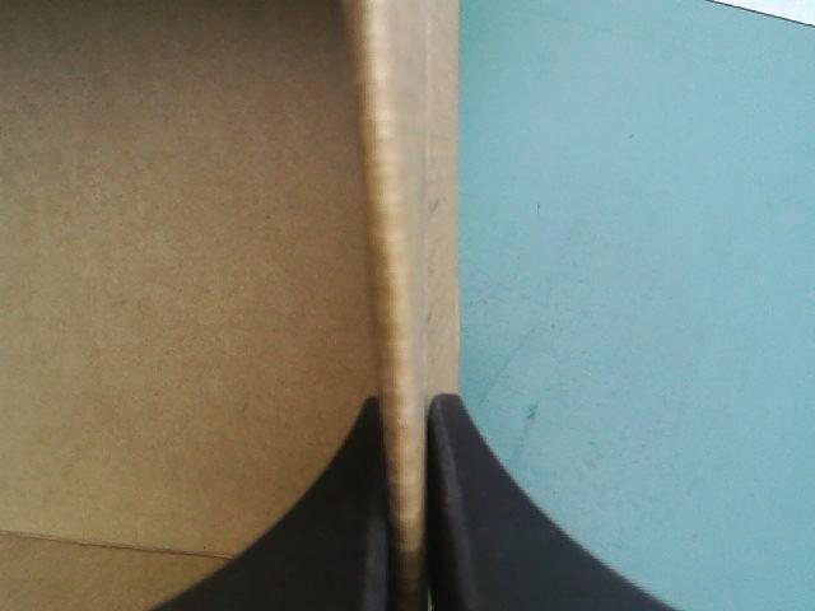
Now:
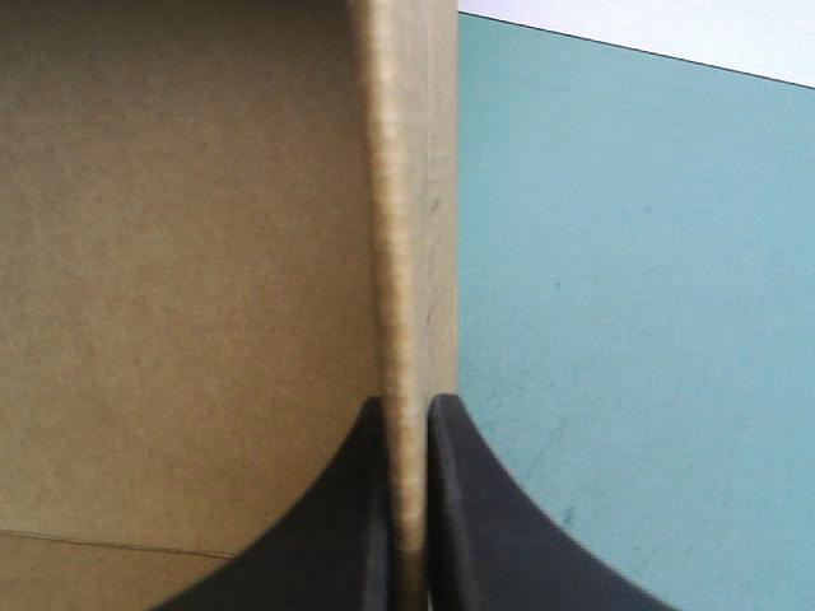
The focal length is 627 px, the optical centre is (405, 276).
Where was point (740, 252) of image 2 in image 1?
[717, 179]
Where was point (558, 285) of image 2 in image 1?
[539, 205]
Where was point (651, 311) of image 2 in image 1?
[626, 231]
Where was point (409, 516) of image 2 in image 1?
moved
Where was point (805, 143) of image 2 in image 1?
[792, 76]
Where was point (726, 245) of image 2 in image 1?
[704, 171]
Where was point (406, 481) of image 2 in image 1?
moved
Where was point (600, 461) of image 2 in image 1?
[565, 365]
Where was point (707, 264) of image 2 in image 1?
[684, 189]
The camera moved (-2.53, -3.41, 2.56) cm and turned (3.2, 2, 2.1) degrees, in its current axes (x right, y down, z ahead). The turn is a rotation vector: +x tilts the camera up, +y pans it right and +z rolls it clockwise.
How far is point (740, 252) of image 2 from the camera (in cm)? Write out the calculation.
Same point in image 1: (717, 179)
Lens distortion: small
Corrected for the turn = (717, 179) rotated by (-3.2, -2, -2.1) degrees = (685, 205)
Disparity in x = 685 - 740 = -55 px
Pixels from centre = 685 - 405 = 280 px
Depth = (focal length * move right - pixels from centre * move ahead) / disparity = (627 * (-2.53) - 280 * 2.56) / (-55) = (-1586.31 - 716.8) / (-55) = -2303.11 / (-55) = 41.9 cm
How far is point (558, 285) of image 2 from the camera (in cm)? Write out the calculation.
Same point in image 1: (539, 205)
Lens distortion: small
Corrected for the turn = (539, 205) rotated by (-3.2, -2, -2.1) degrees = (514, 236)
Disparity in y = 236 - 285 = -49 px
Pixels from centre = 236 - 276 = -40 px
Depth = (focal length * move down - pixels from centre * move ahead) / disparity = (627 * (-3.41) - (-40) * 2.56) / (-49) = (-2138.07 - (-102.4)) / (-49) = -2035.67 / (-49) = 41.5 cm
